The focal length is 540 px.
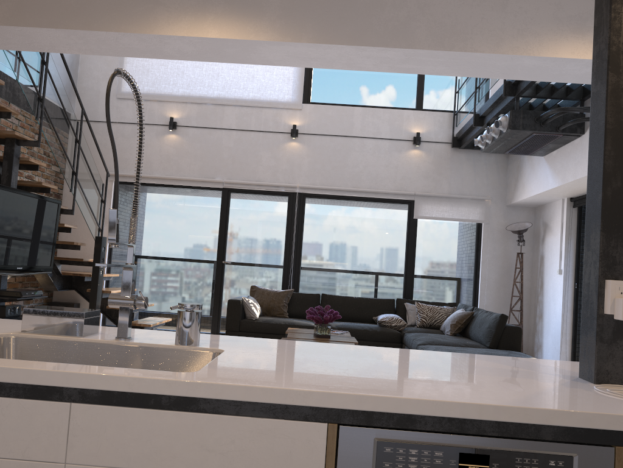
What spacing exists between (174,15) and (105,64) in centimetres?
530

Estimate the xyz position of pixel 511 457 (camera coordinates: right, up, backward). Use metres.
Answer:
(0.44, -0.47, -1.18)

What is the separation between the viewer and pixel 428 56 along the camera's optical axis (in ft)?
10.0

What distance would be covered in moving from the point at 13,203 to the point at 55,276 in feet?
6.70

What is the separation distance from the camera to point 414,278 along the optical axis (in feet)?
24.5

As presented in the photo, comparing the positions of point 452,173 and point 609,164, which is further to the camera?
point 452,173

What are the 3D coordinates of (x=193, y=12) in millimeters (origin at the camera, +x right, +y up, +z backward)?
(-657, 1281, -3012)

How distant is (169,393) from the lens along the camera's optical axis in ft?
3.91

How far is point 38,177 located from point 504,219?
620cm

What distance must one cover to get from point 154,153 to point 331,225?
2.69 m

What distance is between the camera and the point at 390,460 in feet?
3.88

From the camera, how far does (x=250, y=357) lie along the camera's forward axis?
5.12ft

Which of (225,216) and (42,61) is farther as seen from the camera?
(225,216)

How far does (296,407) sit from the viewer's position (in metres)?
1.19

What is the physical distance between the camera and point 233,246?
24.8ft

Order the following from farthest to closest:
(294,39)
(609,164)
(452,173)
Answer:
1. (452,173)
2. (294,39)
3. (609,164)

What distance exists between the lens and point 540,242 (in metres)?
7.12

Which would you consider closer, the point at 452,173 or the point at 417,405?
the point at 417,405

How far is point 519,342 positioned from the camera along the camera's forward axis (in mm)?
5142

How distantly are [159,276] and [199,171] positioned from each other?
5.18ft

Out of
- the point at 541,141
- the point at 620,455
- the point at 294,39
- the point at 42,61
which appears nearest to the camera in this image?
the point at 620,455

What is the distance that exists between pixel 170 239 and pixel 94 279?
1406 millimetres

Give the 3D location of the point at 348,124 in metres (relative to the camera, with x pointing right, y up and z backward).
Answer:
(0.52, 1.64, -7.54)
